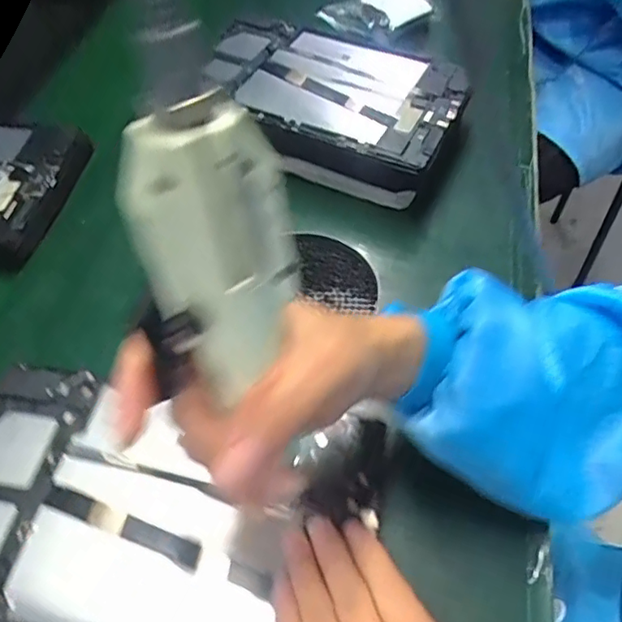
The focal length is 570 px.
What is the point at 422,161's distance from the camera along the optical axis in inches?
16.61

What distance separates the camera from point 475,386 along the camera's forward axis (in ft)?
0.848

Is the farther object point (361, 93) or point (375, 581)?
point (361, 93)

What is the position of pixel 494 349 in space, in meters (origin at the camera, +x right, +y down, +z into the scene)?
(0.081, 0.017, 0.252)

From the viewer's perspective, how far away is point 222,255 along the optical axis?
0.558 feet

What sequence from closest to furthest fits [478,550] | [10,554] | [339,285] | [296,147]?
[10,554] → [478,550] → [339,285] → [296,147]

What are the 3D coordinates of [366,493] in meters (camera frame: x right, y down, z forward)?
(0.031, 0.101, 0.318)

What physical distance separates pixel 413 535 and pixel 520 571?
6.2cm

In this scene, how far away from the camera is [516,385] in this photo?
257 millimetres

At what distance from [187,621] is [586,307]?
270 mm

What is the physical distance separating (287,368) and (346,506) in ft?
0.478

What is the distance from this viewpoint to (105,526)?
0.307 metres

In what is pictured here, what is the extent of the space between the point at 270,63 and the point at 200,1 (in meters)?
0.344

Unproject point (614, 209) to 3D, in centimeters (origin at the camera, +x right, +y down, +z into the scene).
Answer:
(51.2, -17.2, 96.6)

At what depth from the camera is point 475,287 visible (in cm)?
27.4

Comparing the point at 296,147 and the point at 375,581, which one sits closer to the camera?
the point at 375,581

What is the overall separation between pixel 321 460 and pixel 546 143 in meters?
0.579

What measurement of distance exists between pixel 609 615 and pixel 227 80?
503mm

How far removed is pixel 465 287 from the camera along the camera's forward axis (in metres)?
0.279

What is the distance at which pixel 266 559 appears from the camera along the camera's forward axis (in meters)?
0.297

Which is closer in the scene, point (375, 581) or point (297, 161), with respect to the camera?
point (375, 581)

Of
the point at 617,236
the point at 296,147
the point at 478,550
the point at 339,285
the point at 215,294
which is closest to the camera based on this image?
the point at 215,294

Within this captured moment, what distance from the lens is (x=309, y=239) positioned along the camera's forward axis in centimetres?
43.7
